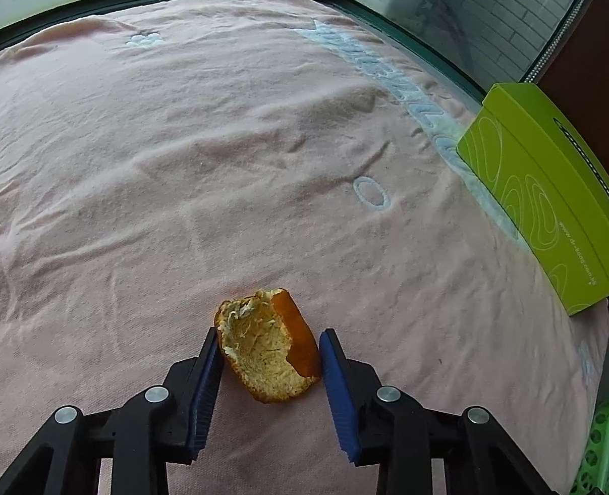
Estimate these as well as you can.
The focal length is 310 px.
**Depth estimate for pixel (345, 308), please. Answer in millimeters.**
It's 147 mm away.

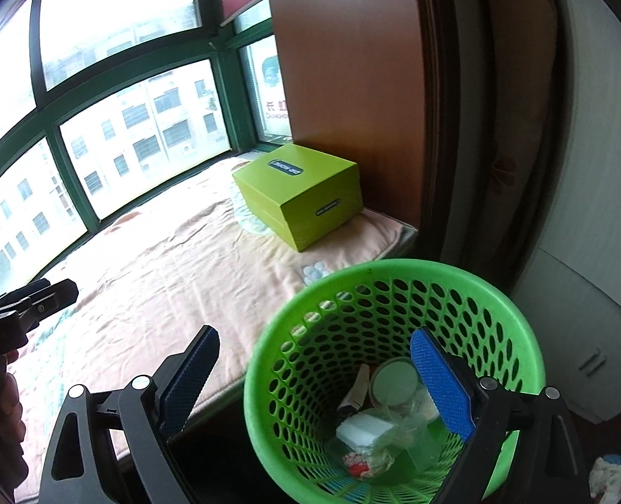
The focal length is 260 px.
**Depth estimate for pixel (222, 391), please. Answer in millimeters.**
It's 232 mm away.

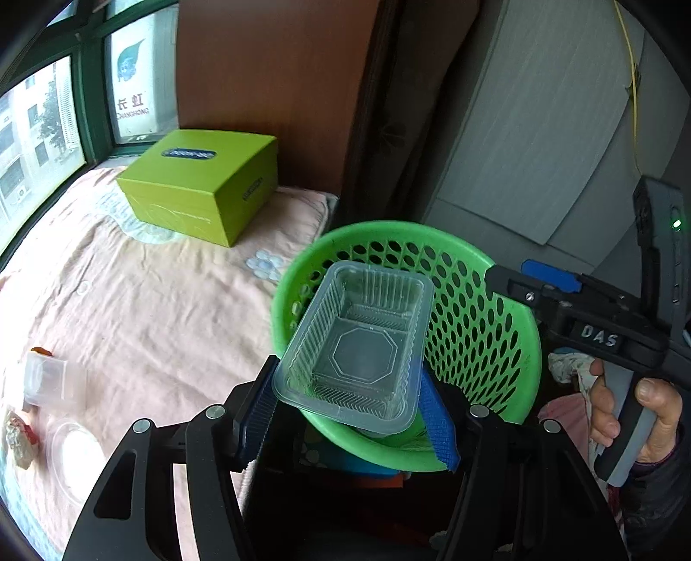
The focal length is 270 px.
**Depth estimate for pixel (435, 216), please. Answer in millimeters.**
It's 641 mm away.

